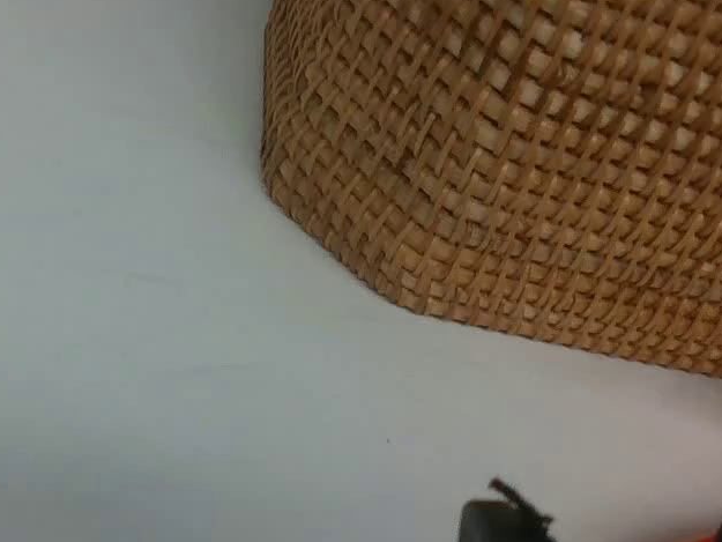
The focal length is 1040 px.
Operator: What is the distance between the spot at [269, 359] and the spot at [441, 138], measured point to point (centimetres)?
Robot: Approx. 7 cm.
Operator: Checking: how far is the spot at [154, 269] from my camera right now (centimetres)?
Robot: Approx. 29 cm.
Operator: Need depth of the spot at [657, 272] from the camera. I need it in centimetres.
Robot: Approx. 31 cm.
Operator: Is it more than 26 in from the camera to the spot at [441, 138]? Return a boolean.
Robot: False
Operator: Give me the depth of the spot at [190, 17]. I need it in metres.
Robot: Approx. 0.39 m.
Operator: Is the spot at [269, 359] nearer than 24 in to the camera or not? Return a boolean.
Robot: True
